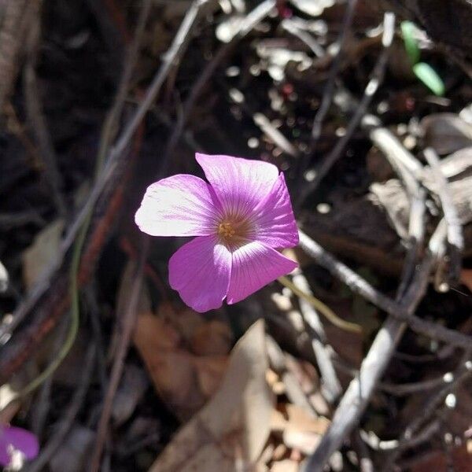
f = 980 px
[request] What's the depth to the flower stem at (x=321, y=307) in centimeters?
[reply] 20.0 centimetres
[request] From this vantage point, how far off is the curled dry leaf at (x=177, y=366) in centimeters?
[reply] 21.0 centimetres
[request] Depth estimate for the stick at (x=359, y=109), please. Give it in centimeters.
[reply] 22.3 centimetres
